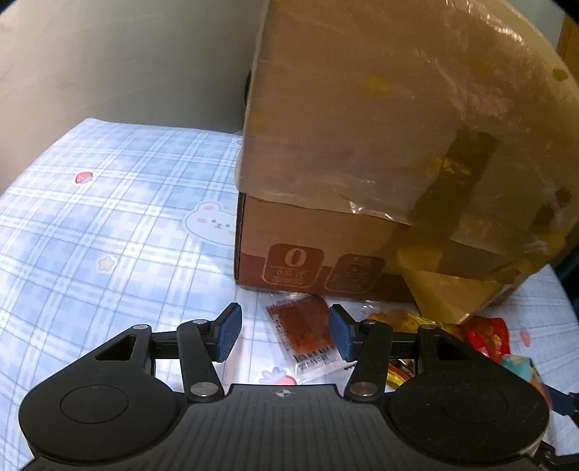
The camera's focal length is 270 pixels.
the point at (351, 259)/the wall at (127, 62) farther from lens	The wall at (127, 62).
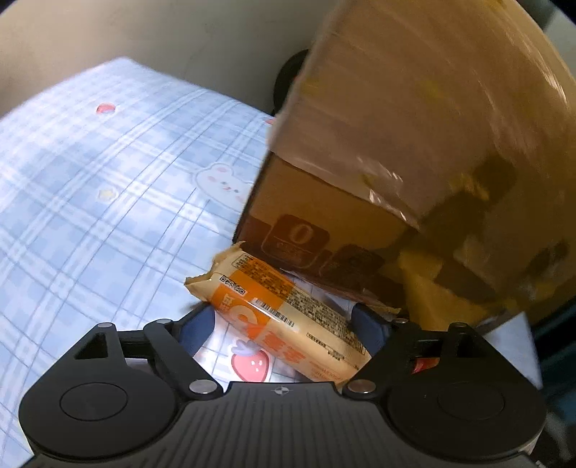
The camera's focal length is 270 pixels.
the point at (164, 312)/the cardboard box at (396, 126) farther from lens	The point at (164, 312).
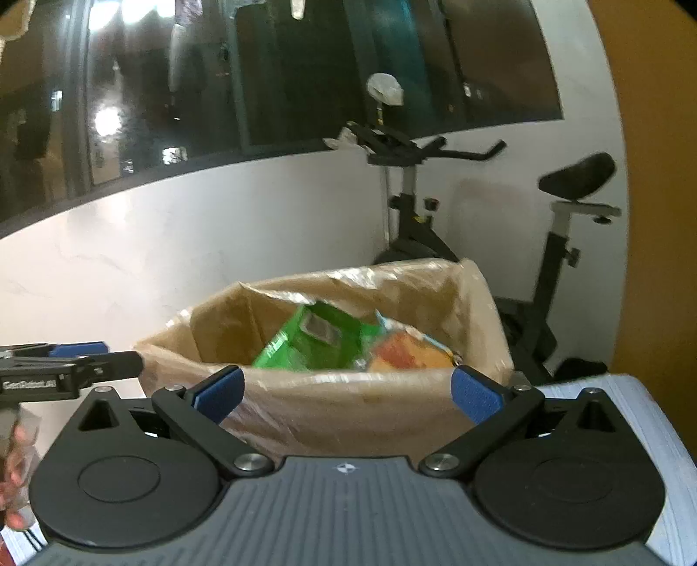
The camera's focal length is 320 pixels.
the orange bag at (409, 353)/the box at (348, 409) farther from lens	The orange bag.
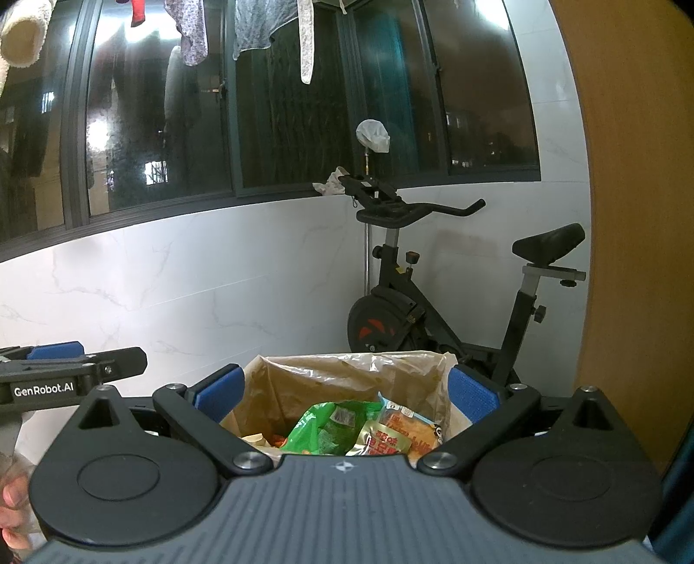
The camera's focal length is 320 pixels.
the green packet at (330, 427)/the point at (182, 335) farther from lens	The point at (182, 335).
